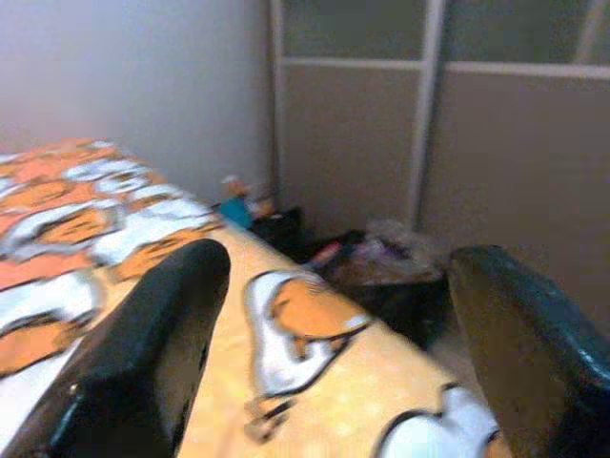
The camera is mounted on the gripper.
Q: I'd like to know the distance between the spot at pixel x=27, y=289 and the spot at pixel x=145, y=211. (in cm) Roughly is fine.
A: 23cm
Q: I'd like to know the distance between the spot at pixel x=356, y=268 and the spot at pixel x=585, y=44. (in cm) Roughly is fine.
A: 71cm
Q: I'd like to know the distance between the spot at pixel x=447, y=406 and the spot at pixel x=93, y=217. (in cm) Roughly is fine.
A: 57cm
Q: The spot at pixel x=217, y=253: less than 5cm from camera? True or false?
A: false
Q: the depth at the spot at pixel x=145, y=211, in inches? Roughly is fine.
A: 25in
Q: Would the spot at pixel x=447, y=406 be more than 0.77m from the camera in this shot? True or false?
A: false
